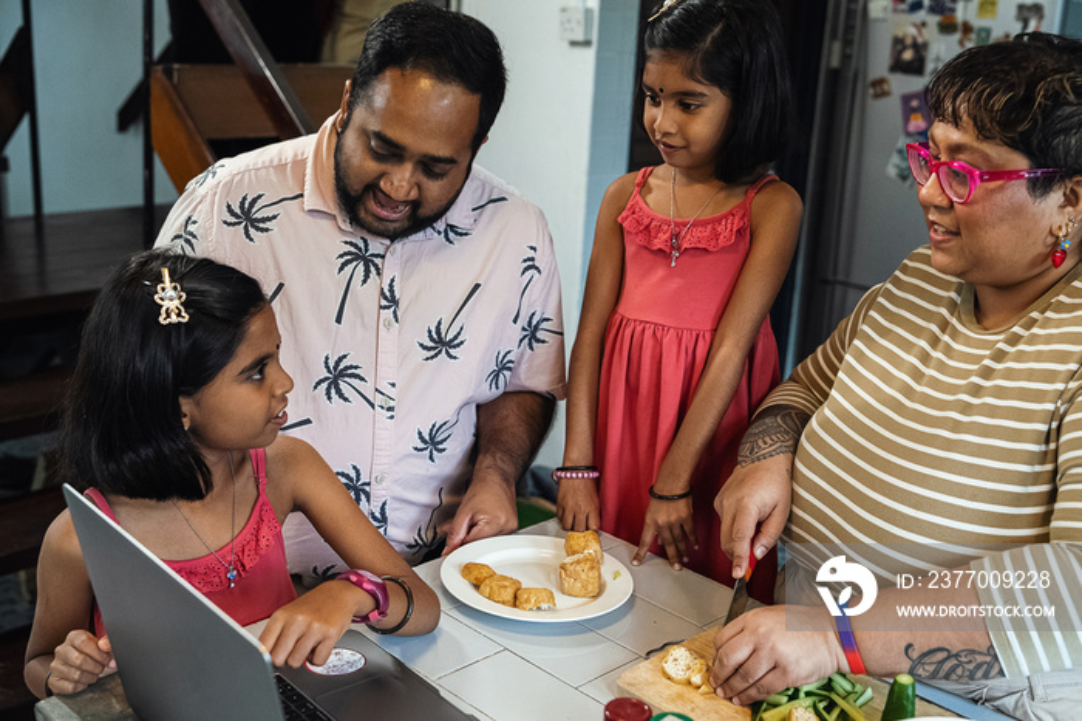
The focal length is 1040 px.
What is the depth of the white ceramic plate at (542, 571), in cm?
147.0
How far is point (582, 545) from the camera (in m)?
1.490
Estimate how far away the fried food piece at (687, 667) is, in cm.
119.3
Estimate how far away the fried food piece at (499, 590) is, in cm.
137.8
